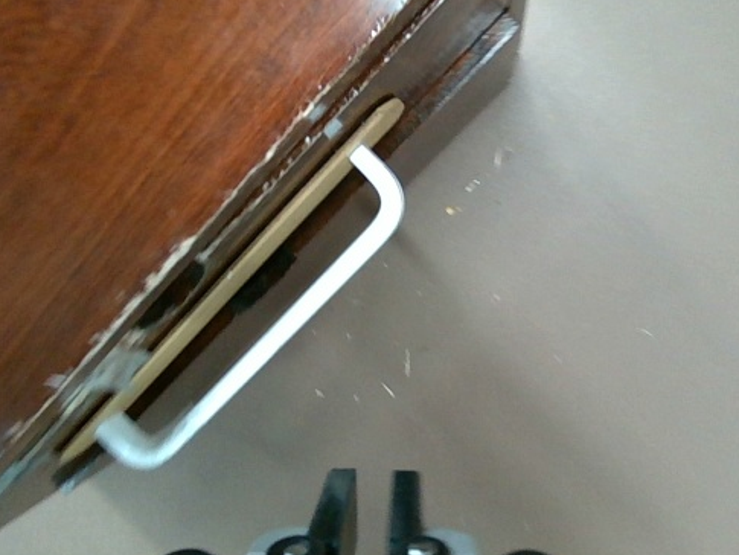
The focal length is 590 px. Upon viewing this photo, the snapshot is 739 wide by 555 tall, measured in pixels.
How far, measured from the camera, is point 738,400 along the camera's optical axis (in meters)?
0.346

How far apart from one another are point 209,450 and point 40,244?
26.7cm

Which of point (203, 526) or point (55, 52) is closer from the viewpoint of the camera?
point (55, 52)

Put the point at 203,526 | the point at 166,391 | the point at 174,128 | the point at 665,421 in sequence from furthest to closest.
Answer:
the point at 203,526 → the point at 665,421 → the point at 166,391 → the point at 174,128

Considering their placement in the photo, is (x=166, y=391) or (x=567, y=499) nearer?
(x=166, y=391)

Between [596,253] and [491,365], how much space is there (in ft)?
0.313

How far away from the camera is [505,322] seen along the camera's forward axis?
368 millimetres

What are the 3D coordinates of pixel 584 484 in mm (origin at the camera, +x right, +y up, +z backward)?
(139, -134, -371)

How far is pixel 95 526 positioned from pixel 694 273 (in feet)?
1.489

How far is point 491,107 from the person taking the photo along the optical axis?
0.354 metres

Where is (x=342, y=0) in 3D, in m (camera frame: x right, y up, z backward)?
(-0.007, 0.074, -0.160)

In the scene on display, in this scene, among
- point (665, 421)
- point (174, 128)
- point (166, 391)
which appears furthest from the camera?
point (665, 421)

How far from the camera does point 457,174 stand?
0.363m

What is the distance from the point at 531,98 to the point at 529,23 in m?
0.043

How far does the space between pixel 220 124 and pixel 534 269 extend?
0.241 metres

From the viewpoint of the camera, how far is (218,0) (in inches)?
6.57

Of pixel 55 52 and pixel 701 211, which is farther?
pixel 701 211

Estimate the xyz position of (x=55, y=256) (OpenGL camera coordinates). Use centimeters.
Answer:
(-9.7, 0.6, -18.8)

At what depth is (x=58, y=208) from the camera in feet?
0.609

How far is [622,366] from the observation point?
35.7cm

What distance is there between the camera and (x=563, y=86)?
34.4cm

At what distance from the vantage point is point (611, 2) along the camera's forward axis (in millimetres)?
334

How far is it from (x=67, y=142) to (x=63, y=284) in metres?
0.043
